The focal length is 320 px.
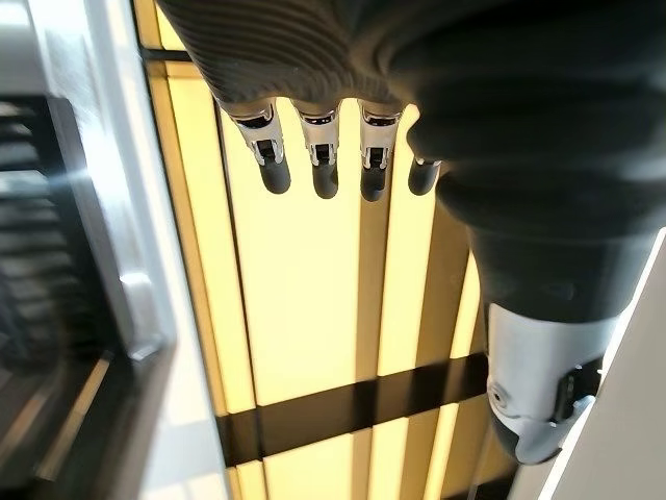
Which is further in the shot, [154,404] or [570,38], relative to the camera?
[154,404]

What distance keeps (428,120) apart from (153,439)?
33.7 centimetres

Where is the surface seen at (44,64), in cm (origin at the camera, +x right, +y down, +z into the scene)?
(-24.4, -16.9, 26.6)

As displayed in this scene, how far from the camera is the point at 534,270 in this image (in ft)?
0.211

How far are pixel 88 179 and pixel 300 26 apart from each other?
312 mm

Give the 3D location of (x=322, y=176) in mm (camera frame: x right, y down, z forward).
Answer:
(-10, -49, 174)

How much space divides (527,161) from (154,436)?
1.136 feet

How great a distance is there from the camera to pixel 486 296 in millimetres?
76

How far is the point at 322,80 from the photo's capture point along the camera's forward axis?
3.25 inches

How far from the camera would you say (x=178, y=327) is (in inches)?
16.14

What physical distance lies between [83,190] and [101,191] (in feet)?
0.072

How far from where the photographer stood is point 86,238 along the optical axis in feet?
0.948

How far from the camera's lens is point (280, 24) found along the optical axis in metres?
0.065

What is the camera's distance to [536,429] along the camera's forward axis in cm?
8.5

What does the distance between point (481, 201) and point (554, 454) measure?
78 millimetres

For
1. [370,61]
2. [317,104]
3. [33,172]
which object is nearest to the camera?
[370,61]

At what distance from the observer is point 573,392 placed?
0.249 ft

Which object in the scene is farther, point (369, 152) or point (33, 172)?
point (33, 172)

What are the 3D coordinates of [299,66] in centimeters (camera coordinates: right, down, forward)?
(-1.0, -4.8, 7.7)

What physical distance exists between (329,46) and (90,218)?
310mm

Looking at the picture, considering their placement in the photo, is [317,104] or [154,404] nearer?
[317,104]

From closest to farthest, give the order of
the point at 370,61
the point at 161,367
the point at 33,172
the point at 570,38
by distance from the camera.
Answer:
the point at 570,38
the point at 370,61
the point at 33,172
the point at 161,367

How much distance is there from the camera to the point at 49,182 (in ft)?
0.877
